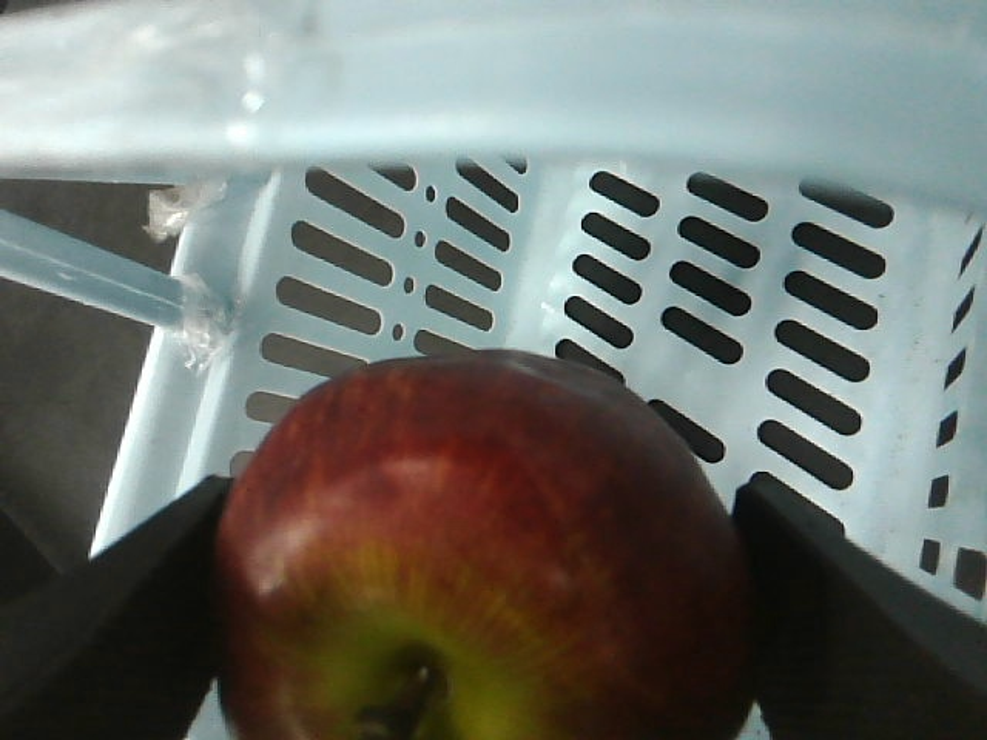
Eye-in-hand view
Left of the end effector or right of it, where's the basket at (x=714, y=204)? Right.
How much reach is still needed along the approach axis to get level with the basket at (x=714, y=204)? 18.2 cm.
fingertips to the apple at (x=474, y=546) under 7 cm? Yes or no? Yes.
